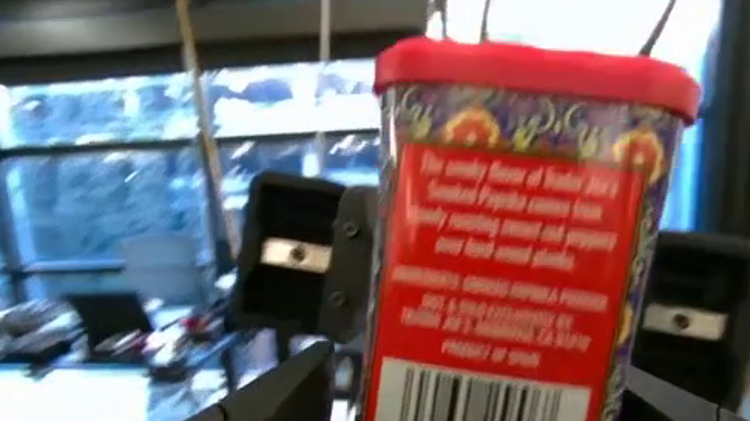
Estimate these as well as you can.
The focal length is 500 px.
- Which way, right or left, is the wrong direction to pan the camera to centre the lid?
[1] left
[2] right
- [1] left
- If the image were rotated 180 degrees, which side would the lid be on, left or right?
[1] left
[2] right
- [1] left
